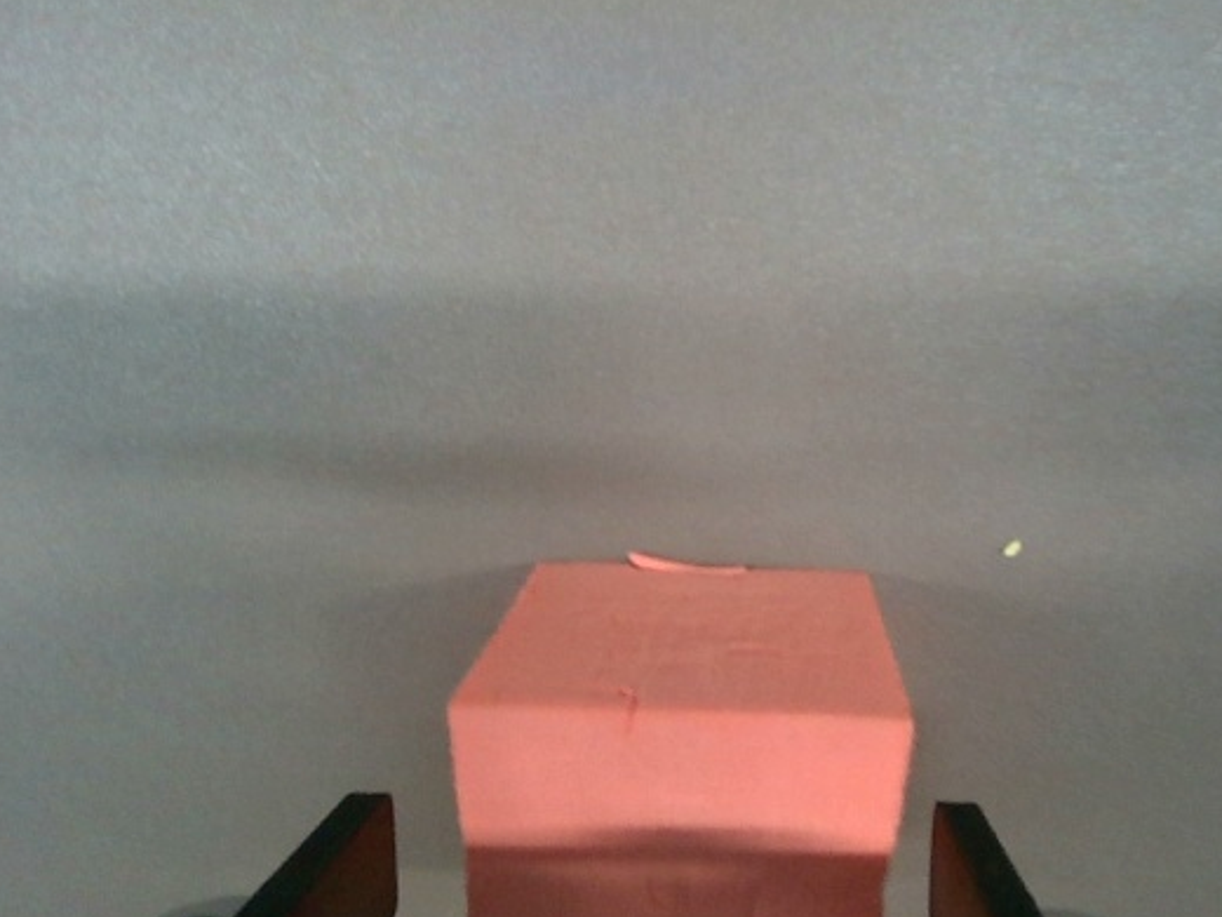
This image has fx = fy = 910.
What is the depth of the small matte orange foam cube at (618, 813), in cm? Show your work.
Actual size ≈ 5.7 cm
Edges: (461, 813), (898, 813)
Size in the image = 898 - 461 = 437 px
Distance = focal length * actual size / size in the image = 910 * 5.7 / 437 = 11.9 cm
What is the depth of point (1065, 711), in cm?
17.6
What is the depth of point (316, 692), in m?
0.180
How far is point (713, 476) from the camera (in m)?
0.167
